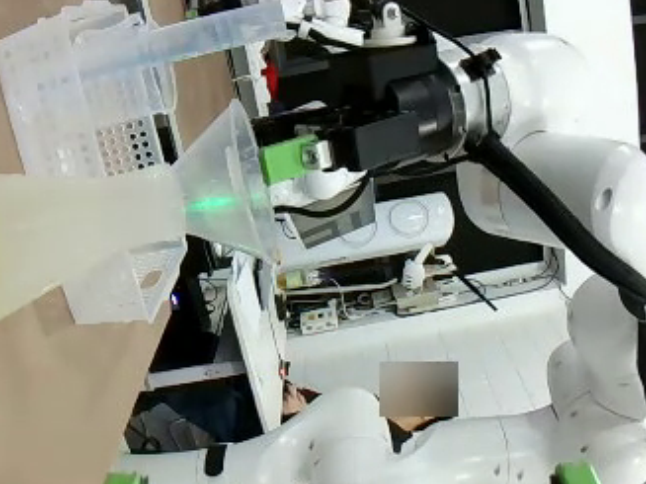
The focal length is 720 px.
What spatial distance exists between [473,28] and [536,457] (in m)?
4.022

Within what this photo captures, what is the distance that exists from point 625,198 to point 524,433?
0.449 meters

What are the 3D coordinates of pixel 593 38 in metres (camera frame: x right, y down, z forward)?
(1.699, -1.310, 4.203)

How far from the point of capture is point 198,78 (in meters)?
2.063

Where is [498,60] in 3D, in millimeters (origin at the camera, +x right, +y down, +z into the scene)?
(130, -137, 514)

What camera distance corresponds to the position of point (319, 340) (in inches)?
195.00

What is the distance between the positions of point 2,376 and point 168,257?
11.98 inches

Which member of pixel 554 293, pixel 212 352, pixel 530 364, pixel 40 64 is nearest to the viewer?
pixel 40 64

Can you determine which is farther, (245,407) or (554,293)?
(554,293)

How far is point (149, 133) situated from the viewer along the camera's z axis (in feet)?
2.508

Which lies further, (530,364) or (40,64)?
(530,364)

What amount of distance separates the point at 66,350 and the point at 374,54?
1.191ft

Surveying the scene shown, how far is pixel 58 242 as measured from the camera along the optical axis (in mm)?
398

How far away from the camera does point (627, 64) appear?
4.272 m

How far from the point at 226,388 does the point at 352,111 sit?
2.104 m

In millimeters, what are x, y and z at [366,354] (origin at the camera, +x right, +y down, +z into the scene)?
(285, 741, 4677)

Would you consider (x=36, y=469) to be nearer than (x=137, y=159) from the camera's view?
Yes

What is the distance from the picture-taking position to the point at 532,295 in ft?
16.210

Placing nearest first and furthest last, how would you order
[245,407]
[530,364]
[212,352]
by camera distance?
[245,407] → [212,352] → [530,364]

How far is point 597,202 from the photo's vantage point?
49.3cm

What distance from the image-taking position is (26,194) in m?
0.403

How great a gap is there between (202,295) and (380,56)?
246.6 cm

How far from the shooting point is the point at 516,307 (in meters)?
4.833
